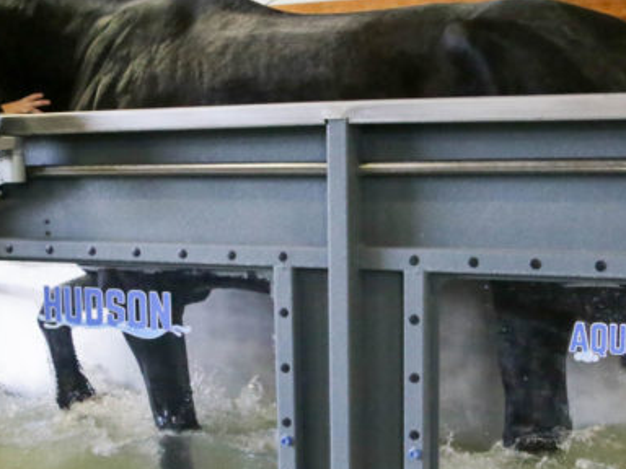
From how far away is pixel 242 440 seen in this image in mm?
2178

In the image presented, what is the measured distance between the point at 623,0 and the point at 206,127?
206 centimetres

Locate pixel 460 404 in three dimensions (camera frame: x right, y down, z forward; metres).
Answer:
(0.32, 0.37, 1.97)

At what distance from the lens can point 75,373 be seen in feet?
7.65

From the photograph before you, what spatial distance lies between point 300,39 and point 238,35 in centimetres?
23

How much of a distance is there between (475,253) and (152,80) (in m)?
1.41

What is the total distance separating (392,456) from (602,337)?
50cm

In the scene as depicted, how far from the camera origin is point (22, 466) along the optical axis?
96.0 inches

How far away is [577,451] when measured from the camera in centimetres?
191

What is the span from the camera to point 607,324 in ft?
5.89

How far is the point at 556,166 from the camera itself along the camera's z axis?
1.75 metres

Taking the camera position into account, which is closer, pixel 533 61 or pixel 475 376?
pixel 475 376

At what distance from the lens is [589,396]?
1.87 metres

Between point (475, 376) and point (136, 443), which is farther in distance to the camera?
point (136, 443)

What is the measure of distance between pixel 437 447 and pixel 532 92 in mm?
982

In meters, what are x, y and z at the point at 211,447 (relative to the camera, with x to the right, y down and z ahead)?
(-0.25, 0.52, 2.21)

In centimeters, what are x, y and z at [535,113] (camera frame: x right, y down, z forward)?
(41, -22, 170)

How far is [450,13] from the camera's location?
99.1 inches

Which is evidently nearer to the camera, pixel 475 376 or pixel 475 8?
pixel 475 376

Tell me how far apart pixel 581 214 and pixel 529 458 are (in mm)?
546

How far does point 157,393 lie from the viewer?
2242 millimetres
